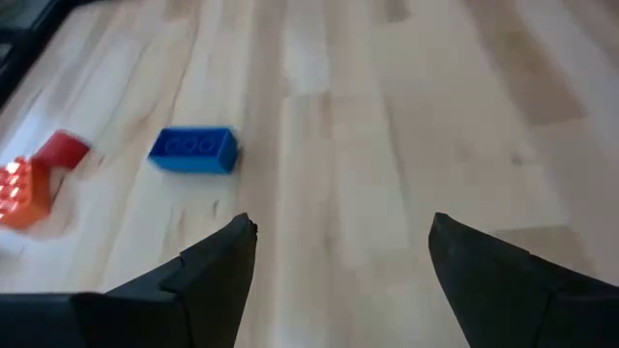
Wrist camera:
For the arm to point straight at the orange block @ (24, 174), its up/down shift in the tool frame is 0.036 meters down.
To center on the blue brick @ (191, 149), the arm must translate left.
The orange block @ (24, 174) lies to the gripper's left.
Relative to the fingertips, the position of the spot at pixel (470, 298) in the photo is lower.
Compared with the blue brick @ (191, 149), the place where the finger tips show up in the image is lower.
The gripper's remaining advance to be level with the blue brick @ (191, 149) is 0.141 meters.
